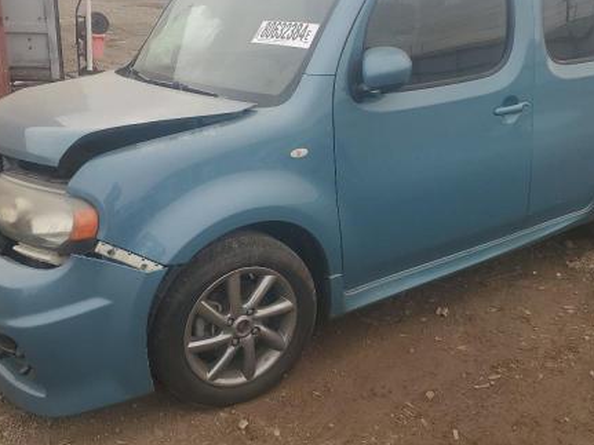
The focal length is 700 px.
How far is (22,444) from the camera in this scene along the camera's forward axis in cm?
275

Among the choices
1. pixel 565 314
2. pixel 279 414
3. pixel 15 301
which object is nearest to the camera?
pixel 15 301

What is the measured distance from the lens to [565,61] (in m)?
3.73

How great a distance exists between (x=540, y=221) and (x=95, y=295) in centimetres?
254

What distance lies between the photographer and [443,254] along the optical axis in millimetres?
3500

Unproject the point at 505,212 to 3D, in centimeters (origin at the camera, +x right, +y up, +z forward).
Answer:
(108, 5, 364)

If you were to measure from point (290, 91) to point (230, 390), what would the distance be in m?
1.26

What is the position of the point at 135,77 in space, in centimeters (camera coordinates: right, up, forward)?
(-82, 74, 356)

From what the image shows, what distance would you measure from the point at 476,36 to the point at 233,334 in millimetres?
1827

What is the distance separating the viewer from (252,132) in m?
2.75

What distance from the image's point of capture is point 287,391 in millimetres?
3075

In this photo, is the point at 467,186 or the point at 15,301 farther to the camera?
the point at 467,186

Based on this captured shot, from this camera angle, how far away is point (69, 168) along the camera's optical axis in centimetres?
252

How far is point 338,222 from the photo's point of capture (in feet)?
9.86

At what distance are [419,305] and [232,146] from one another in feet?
5.34

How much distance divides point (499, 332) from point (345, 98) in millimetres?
1489

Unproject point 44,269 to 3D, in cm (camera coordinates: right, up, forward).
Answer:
(-89, -16, 251)

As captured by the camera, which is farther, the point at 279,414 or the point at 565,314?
the point at 565,314

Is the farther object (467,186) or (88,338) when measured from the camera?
(467,186)

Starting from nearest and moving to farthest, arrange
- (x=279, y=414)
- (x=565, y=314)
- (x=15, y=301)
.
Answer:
(x=15, y=301) → (x=279, y=414) → (x=565, y=314)

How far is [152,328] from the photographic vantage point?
105 inches

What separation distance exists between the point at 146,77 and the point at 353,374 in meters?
1.76

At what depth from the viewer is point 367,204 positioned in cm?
308
